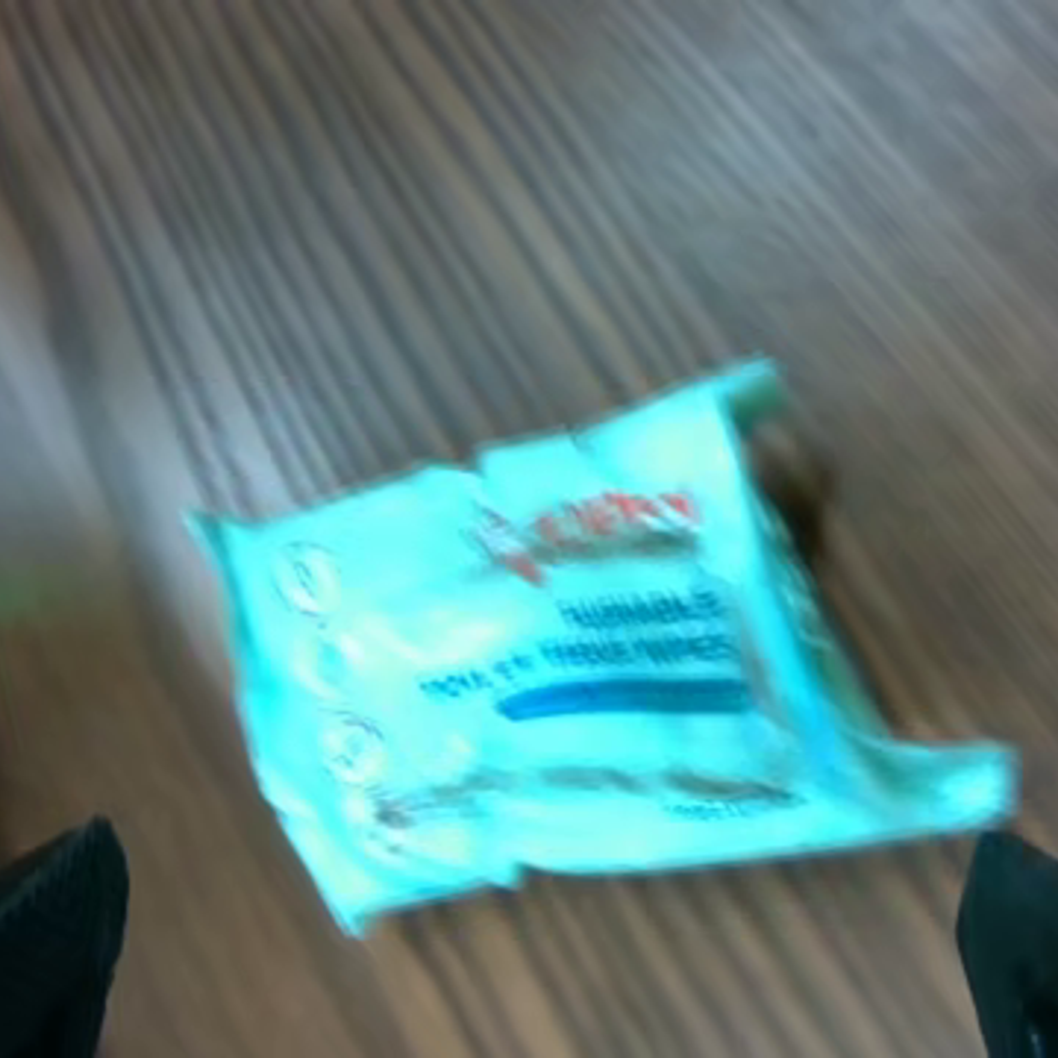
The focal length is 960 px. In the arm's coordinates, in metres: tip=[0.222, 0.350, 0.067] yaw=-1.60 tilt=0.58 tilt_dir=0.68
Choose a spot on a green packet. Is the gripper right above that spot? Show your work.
Green packet: at (556, 692)
Where the gripper would land: (679, 763)
Error right in the image ≈ -0.021 m
Error up in the image ≈ 0.008 m
Image right, in the arm's axes = (cos(yaw), sin(yaw)) = (cos(-1.60), sin(-1.60)) = (-0.029, -1.000)
Image up, in the arm's axes = (-sin(yaw), cos(yaw)) = (1.000, -0.029)
Move = error right · image right + error up · image up = -0.021 · (-0.029, -1.000) + 0.008 · (1.000, -0.029) = (0.009, 0.021) m
Goal = tip + move = (0.222, 0.350) + (0.009, 0.021) = (0.231, 0.371) m
Length of the move = √(0.009² + 0.021²) = 0.023 m
Lined up (within 0.02 m)? 0.023 ≥ 0.02, so no
